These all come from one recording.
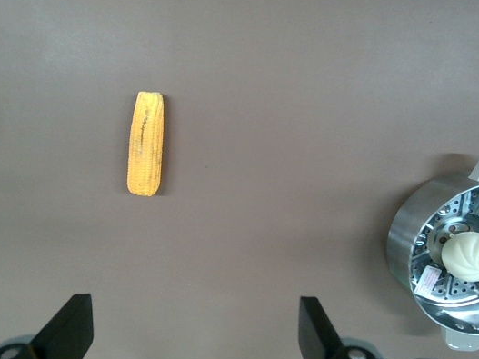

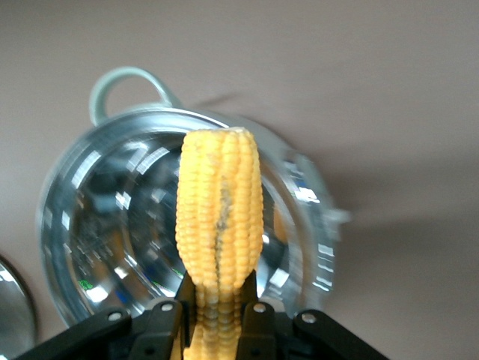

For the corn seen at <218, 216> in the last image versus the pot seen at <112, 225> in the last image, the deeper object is the pot.
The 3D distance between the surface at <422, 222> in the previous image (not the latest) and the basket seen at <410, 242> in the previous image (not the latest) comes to 3.2 cm.
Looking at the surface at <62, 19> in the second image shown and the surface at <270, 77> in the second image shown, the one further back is the surface at <62, 19> in the second image shown.
